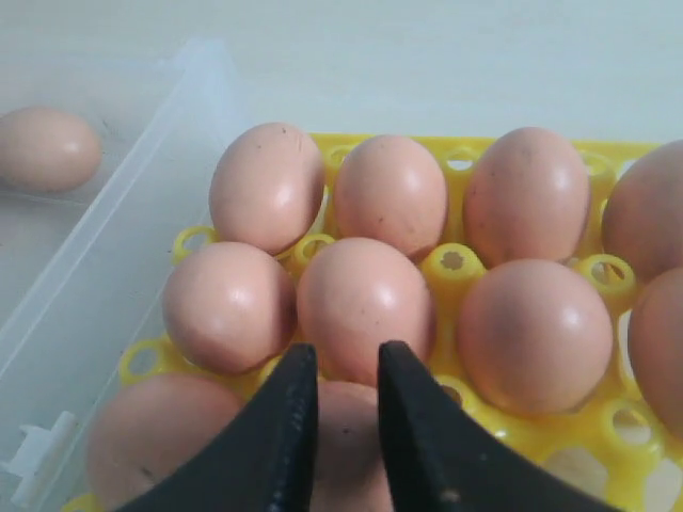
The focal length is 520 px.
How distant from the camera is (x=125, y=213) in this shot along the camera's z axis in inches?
7.72

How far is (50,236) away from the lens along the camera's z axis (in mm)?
267

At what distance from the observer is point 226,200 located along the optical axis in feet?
0.607

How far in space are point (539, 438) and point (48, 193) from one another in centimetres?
26.2

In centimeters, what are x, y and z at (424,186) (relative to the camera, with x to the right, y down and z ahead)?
(2.8, -1.6, 17.3)

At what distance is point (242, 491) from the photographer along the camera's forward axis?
0.213 feet

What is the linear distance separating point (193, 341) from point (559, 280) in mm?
104

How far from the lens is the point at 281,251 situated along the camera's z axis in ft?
0.627

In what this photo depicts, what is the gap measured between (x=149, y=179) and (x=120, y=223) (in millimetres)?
23

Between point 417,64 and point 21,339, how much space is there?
0.251 metres

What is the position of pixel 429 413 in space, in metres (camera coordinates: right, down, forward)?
(0.014, 0.029, 0.085)

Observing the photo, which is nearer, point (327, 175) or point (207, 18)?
point (327, 175)

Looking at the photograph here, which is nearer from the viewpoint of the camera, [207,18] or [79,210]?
[79,210]

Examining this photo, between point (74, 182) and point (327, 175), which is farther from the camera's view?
point (74, 182)

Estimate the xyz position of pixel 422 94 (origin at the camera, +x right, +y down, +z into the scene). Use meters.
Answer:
(0.047, -0.081, 0.301)

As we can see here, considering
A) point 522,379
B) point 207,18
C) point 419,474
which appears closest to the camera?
point 419,474

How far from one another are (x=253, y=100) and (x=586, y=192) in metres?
0.206

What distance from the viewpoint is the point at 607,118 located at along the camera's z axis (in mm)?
273

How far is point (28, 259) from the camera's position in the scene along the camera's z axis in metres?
0.260

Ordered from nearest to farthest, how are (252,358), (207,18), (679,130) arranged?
(252,358) → (679,130) → (207,18)

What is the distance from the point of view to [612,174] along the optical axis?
7.60 inches

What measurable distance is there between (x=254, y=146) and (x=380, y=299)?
0.259ft

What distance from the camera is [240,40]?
35.4 cm
